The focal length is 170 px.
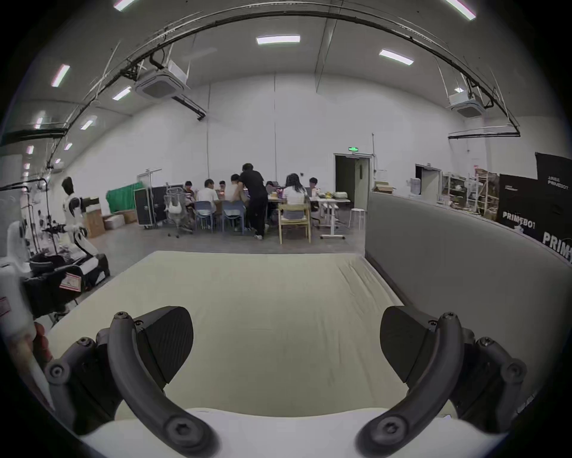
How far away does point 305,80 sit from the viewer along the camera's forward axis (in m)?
4.684

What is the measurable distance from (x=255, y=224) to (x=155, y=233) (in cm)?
314.5

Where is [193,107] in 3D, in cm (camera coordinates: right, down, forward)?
(-305.6, -402.5, 409.2)

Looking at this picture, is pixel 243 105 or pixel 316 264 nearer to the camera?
pixel 316 264

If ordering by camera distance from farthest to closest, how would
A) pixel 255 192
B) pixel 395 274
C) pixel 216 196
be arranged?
pixel 216 196 → pixel 255 192 → pixel 395 274

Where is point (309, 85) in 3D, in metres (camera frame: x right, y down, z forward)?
(0.888, -5.311, 4.738)

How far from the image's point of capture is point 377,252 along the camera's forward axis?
1.044 metres

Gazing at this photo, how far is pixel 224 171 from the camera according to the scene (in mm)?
5677

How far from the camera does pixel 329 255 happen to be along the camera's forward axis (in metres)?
1.318

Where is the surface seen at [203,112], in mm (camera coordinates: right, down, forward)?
(-3028, -4270, 4790)

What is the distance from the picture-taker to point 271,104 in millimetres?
4994

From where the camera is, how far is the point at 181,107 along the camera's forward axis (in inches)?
192.25

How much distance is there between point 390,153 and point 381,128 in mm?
1053

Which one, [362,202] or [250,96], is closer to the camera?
[250,96]

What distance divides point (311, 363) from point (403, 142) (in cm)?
772.8

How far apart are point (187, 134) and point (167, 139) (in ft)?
3.415

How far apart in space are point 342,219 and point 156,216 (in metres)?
5.806

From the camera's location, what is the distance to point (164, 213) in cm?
470.2

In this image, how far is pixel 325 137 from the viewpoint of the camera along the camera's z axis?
531.2 cm

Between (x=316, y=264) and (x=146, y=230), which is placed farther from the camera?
(x=146, y=230)

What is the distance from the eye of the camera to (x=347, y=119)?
200.35 inches

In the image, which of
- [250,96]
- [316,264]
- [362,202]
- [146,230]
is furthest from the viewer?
[362,202]

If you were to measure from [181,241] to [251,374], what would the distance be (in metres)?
3.478
